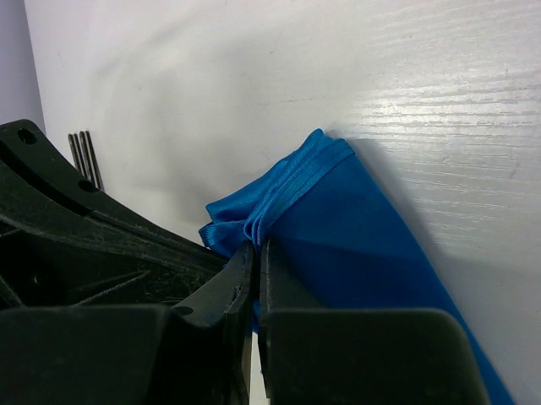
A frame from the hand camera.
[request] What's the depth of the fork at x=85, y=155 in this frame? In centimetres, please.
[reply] 38.8
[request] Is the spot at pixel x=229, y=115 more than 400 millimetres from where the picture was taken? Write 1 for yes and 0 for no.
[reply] 0
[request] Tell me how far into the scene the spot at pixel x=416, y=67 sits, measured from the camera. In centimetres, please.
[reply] 11.6
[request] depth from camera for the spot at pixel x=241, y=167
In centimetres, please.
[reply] 19.7
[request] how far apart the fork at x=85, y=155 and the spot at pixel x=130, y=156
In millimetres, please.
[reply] 113
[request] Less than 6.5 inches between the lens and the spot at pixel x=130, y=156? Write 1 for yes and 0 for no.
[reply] 0
